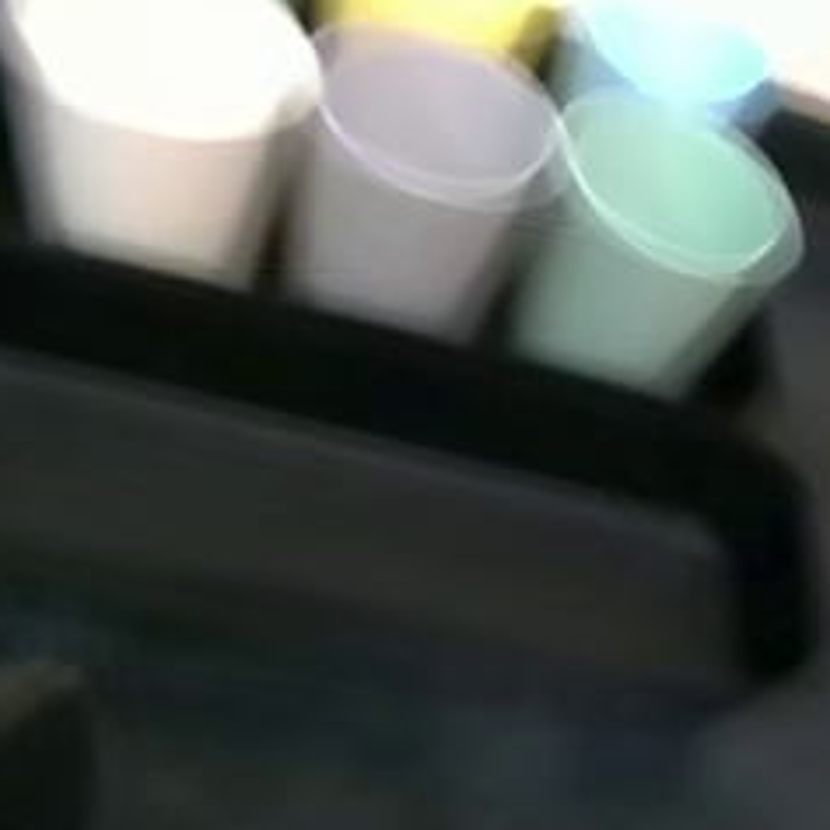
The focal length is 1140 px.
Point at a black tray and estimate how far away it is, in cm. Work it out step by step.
Location: (411, 516)
Edges: (275, 652), (355, 322)
Apparent span = √((355 − 275)² + (652 − 322)²) = 340 px
Actual span ≈ 9.3 cm
Distance = focal length × actual span / apparent span = 1140 × 9.3 / 340 = 31.2 cm
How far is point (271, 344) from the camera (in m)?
0.32
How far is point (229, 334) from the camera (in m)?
0.32
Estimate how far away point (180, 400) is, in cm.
33.8
